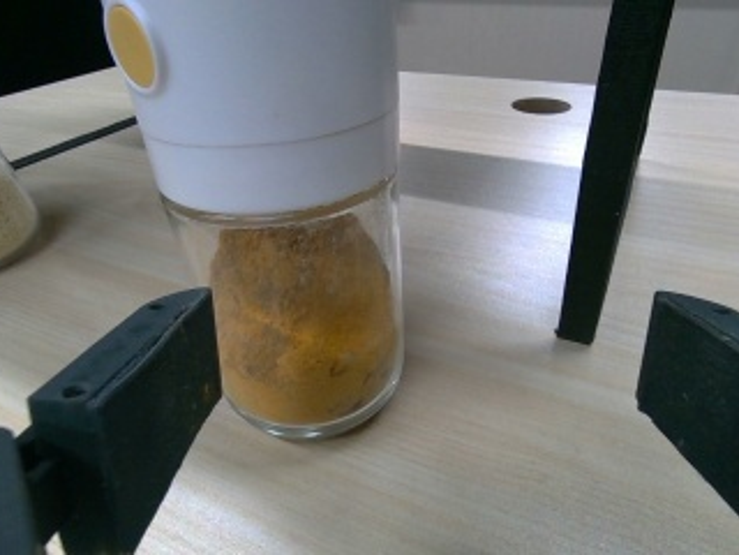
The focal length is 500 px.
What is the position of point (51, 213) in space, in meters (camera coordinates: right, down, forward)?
(-0.227, -0.045, 0.363)

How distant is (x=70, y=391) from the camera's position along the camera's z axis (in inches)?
2.54

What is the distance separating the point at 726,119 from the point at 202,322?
56.7 cm

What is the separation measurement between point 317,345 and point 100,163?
0.377 meters

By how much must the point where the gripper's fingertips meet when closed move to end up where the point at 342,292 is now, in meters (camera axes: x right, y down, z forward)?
(-0.020, -0.002, 0.043)

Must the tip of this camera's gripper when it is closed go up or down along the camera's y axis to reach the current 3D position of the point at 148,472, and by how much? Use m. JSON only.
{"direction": "down", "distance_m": 0.022}

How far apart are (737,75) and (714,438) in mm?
1420

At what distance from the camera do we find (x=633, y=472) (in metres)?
0.172

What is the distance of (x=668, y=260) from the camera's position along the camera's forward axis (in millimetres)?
279

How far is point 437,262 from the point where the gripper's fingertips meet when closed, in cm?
18.0

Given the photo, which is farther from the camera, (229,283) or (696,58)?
(696,58)

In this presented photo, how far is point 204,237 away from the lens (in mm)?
143

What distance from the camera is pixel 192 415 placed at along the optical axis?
0.289 feet

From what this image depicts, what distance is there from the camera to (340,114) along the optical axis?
5.02 inches

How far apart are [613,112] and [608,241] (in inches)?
2.04

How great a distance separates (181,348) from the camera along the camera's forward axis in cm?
8.3

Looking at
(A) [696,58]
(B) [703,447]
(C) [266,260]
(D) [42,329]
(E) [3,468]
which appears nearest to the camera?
(E) [3,468]

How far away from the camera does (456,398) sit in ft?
0.668

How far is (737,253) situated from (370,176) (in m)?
0.253

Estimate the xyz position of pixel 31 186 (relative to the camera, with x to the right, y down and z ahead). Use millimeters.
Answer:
(-274, -74, 410)

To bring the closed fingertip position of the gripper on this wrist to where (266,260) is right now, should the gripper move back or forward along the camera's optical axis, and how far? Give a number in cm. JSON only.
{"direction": "forward", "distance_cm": 3.0}

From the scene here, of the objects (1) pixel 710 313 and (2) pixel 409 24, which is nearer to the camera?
(1) pixel 710 313

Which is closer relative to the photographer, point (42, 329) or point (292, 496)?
point (292, 496)

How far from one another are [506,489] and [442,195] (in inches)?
9.12

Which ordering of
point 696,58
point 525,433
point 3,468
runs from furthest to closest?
point 696,58 > point 525,433 > point 3,468

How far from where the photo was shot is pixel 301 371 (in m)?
0.165

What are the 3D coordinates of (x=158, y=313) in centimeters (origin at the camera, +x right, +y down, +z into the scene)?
(-3.6, 0.6, 8.6)
